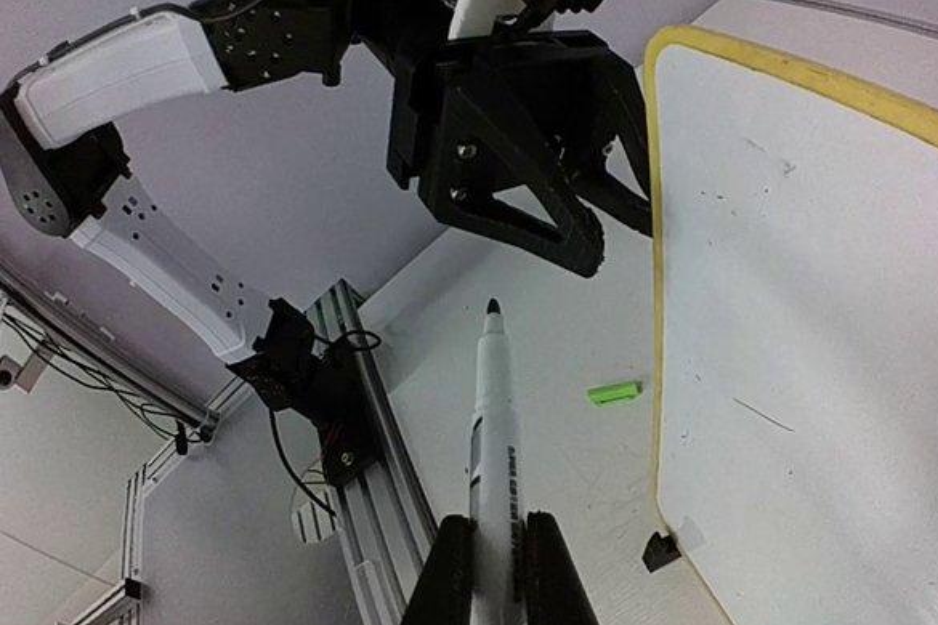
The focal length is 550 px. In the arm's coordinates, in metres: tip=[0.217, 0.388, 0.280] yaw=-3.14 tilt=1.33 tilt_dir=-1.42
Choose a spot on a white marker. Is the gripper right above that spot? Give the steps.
White marker: at (499, 433)
Spot straight below the gripper: (513, 532)
Error right in the picture ≈ -0.001 m
Error up in the picture ≈ 0.020 m
Picture right, in the arm's axes = (cos(yaw), sin(yaw)) = (cos(-3.14), sin(-3.14)) = (-1.000, -0.002)
Picture up, in the arm's axes = (-sin(yaw), cos(yaw)) = (0.002, -1.000)
Move = error right · picture right + error up · picture up = -0.001 · (-1.000, -0.002) + 0.020 · (0.002, -1.000) = (0.001, -0.020) m
Target = tip + move = (0.217, 0.388) + (0.001, -0.020) = (0.218, 0.368) m
Distance to move = √(0.001² + (-0.020)²) = 0.02002 m
Lined up (within 0.02 m)? 0.02002 ≥ 0.02, so no
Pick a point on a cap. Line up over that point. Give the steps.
Cap: at (613, 393)
Spot straight below the gripper: (513, 532)
Error right in the picture ≈ -0.065 m (as if seen from straight overhead; perspective puts the point's pixel right of the landing spot)
Error up in the picture ≈ 0.204 m
Picture right, in the arm's axes = (cos(yaw), sin(yaw)) = (cos(-3.14), sin(-3.14)) = (-1.000, -0.002)
Picture up, in the arm's axes = (-sin(yaw), cos(yaw)) = (0.002, -1.000)
Move = error right · picture right + error up · picture up = -0.065 · (-1.000, -0.002) + 0.204 · (0.002, -1.000) = (0.065, -0.204) m
Target = tip + move = (0.217, 0.388) + (0.065, -0.204) = (0.282, 0.184) m
Distance to move = √(0.065² + (-0.204)²) = 0.214 m
Lined up to begin with (within 0.02 m)? 0.214 ≥ 0.02, so no
